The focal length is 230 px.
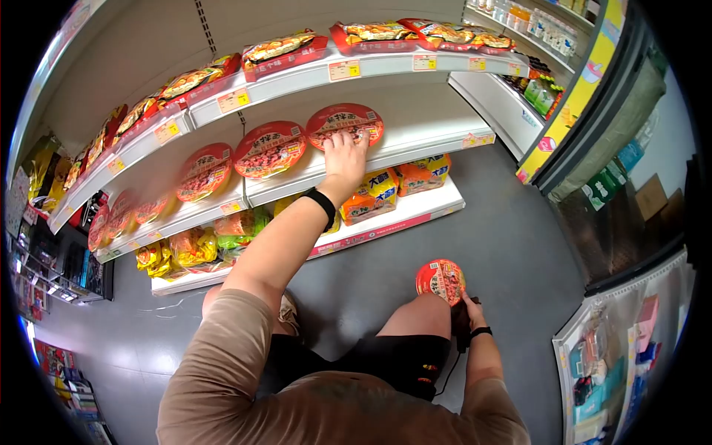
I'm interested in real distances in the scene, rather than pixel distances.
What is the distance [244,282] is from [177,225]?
1.369 feet

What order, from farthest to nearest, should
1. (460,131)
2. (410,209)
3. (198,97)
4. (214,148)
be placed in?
(410,209), (460,131), (214,148), (198,97)

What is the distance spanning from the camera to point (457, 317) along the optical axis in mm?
678

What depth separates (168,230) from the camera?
483 millimetres

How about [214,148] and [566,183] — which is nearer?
[214,148]

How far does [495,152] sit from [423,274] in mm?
995

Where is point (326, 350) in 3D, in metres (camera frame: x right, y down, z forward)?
(-0.101, 0.512, 0.729)

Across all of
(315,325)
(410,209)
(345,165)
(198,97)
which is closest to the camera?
(198,97)

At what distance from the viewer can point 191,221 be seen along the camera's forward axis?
1.625 feet

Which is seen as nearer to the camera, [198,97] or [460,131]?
[198,97]

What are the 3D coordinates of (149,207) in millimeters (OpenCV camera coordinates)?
(-551, -11, 430)

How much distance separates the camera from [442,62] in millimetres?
346

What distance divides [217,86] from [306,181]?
1.030 ft

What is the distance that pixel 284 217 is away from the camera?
34.0 cm

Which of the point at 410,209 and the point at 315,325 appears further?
the point at 410,209

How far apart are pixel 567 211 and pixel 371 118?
5.069 feet

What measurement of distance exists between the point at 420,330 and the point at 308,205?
0.429 m

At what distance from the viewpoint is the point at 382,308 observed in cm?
82.9

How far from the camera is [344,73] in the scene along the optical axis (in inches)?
12.57

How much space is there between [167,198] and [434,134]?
0.753m

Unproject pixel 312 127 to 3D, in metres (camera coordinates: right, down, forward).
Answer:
(-0.102, -0.209, 0.531)

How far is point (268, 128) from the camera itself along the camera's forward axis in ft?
1.765

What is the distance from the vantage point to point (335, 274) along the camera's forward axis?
2.947 feet
